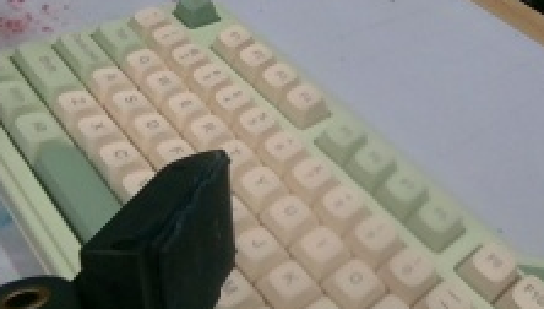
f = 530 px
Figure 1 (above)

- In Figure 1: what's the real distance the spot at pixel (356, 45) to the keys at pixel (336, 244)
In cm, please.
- I get 20 cm.
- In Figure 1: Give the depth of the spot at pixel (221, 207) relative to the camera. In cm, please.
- Maybe 9 cm.
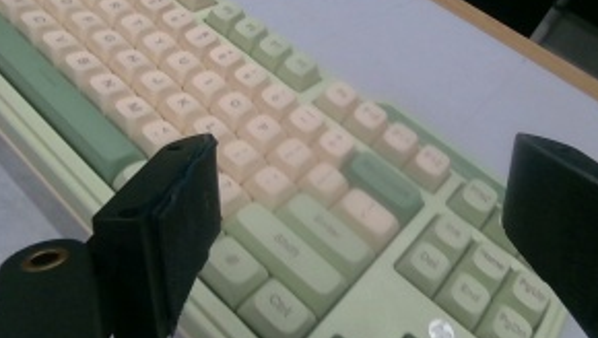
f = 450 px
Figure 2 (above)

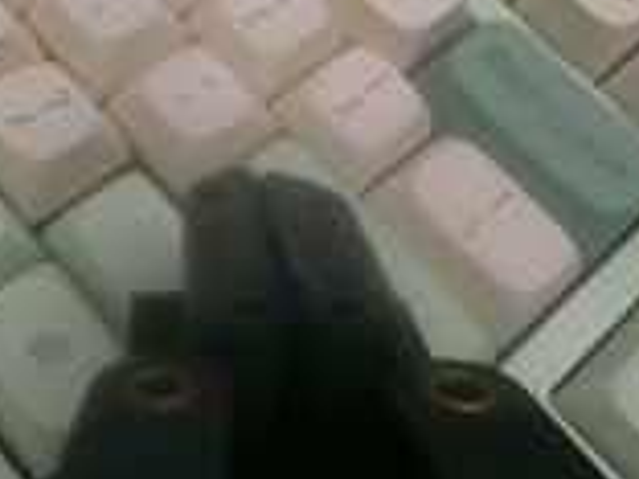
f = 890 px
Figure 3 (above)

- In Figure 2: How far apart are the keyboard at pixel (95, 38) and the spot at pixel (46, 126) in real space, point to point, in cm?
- 6 cm or so.
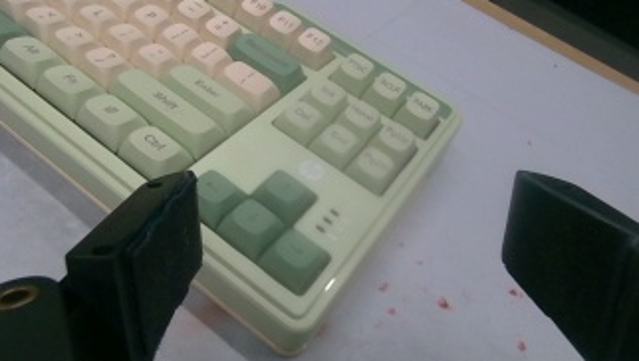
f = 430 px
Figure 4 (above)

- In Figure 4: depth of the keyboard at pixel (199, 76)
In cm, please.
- Depth: 19 cm.
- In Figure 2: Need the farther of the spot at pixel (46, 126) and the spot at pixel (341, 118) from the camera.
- The spot at pixel (341, 118) lies farther out.
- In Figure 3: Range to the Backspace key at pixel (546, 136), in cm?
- Maybe 13 cm.
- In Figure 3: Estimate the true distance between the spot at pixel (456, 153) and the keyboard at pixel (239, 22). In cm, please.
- That's roughly 4 cm.
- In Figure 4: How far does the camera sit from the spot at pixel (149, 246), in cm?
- Looks like 7 cm.
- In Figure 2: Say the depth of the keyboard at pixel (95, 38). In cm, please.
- I'd estimate 22 cm.
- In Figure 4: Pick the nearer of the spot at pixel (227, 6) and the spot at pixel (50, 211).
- That would be the spot at pixel (50, 211).
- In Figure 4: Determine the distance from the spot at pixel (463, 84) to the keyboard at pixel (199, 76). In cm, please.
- Looks like 20 cm.
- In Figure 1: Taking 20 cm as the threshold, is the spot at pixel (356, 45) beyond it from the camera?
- yep
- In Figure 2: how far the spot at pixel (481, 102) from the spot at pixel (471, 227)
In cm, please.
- Best guess: 16 cm.
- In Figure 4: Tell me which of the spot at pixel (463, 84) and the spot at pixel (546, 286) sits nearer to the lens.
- The spot at pixel (546, 286) is in front.
